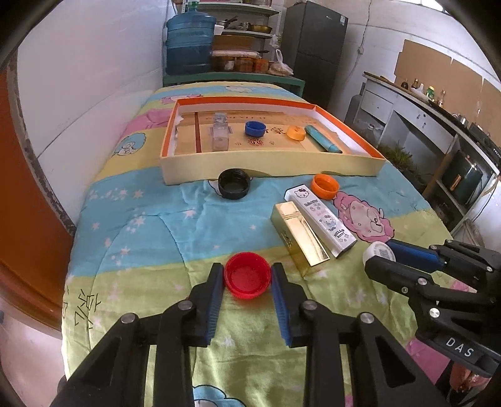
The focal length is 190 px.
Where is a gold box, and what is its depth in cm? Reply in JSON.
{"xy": [305, 248], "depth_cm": 12.9}
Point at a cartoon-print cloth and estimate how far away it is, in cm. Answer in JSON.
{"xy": [148, 240], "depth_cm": 13.6}
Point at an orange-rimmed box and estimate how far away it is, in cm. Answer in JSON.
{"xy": [188, 158], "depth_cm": 16.1}
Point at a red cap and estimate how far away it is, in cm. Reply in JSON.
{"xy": [247, 273], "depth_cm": 12.4}
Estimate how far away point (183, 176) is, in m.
0.174
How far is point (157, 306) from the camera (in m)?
0.104
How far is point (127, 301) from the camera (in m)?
0.101
